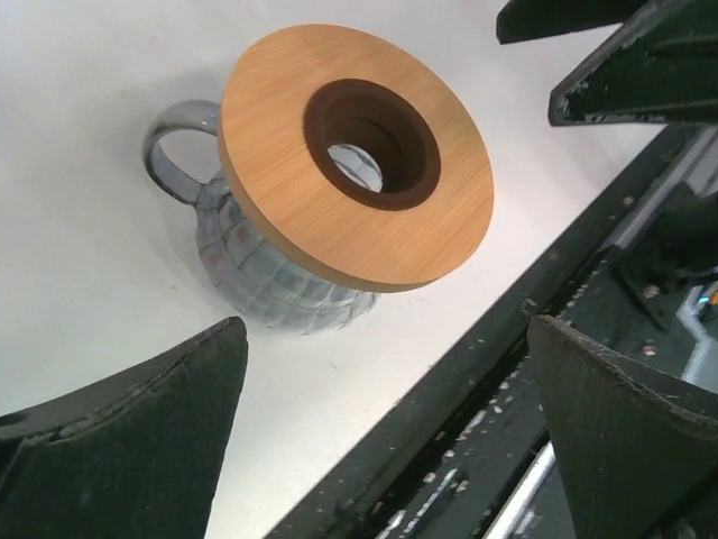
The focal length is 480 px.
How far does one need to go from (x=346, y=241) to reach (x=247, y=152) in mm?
45

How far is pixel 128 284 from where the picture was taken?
0.239 m

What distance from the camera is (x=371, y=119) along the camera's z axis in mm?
206

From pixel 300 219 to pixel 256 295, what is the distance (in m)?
0.077

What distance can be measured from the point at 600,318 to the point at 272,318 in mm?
267

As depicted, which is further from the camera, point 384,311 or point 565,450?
point 384,311

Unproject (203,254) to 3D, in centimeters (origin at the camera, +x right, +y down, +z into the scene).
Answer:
(-7.5, -0.7, 24.0)

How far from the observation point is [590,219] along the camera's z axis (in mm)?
423

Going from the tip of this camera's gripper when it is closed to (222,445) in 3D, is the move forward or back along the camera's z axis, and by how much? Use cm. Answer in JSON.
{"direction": "back", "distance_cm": 1.8}

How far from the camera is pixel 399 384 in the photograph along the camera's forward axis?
28.1 centimetres

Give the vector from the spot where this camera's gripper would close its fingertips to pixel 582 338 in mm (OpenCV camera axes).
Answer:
(47, -1, -32)

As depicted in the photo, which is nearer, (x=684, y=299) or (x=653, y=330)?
(x=653, y=330)

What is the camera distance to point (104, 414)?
0.264 ft

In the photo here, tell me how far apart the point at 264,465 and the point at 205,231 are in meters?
0.115

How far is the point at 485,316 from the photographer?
32.9 centimetres

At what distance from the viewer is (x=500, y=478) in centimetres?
28.4

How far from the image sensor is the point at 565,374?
0.380 feet

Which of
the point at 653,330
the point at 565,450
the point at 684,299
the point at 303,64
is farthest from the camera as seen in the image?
the point at 684,299

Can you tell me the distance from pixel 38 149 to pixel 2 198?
0.098ft

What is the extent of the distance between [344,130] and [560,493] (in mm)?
257

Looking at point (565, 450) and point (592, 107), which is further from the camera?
point (592, 107)

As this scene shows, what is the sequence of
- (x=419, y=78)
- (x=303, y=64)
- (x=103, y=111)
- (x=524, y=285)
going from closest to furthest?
(x=303, y=64) → (x=419, y=78) → (x=103, y=111) → (x=524, y=285)

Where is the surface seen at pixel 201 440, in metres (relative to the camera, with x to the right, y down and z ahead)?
(-0.037, 0.041, 0.117)

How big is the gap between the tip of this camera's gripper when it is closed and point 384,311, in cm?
14.5

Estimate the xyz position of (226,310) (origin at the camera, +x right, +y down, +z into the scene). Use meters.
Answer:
(-0.068, 0.021, 0.253)

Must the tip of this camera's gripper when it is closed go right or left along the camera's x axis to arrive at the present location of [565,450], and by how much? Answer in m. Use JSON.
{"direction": "right", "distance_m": 0.043}

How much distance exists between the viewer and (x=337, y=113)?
19.6cm
